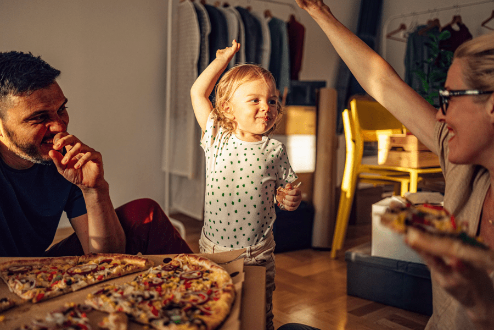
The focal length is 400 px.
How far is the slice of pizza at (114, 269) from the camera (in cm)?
95.8
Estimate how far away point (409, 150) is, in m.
2.271
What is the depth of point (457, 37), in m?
3.529
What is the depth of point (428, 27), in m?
3.420
